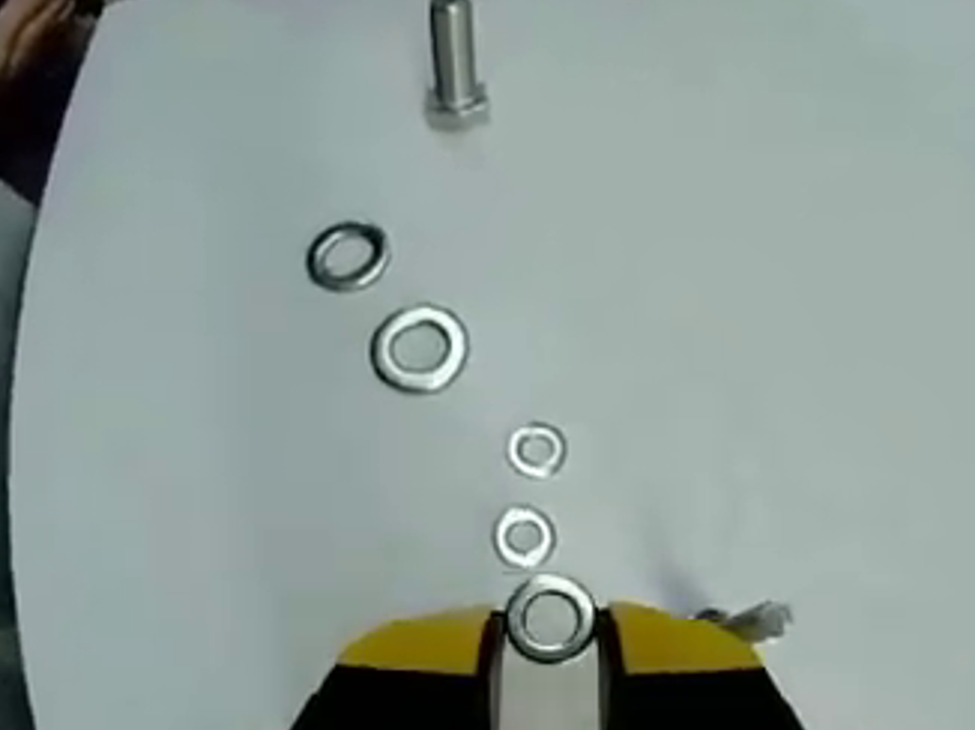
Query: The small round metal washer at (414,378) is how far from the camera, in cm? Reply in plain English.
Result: The camera sees the small round metal washer at (414,378) at a depth of 22.9 cm.
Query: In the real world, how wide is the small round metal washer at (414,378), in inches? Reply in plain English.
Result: In reality, the small round metal washer at (414,378) is 1.4 in wide.
